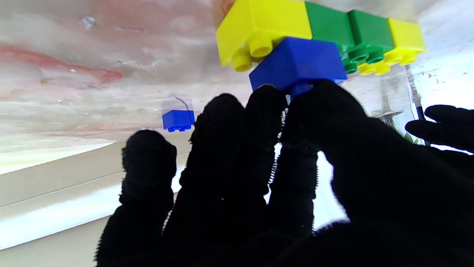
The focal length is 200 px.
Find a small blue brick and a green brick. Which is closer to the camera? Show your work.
Small blue brick: at (303, 61), depth ≈ 8.8 cm
Green brick: at (369, 25), depth ≈ 10.9 cm
Compare the depths: 8.8 < 10.9
Closer: small blue brick
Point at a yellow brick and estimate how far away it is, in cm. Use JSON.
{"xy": [260, 20], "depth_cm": 7.9}
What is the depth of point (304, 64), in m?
0.088
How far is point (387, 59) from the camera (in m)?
0.127
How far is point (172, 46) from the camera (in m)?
0.114
